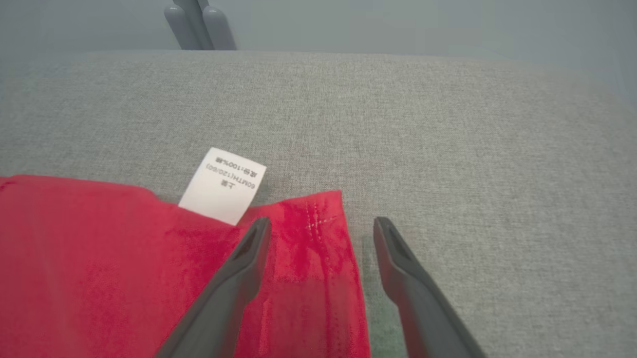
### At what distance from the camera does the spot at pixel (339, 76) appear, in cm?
18.9 cm.

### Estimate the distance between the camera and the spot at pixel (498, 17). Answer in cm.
40.5 cm.

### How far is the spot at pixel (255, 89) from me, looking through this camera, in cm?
17.9 cm.

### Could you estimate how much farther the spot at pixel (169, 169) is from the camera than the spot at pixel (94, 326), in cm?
4.0 cm.

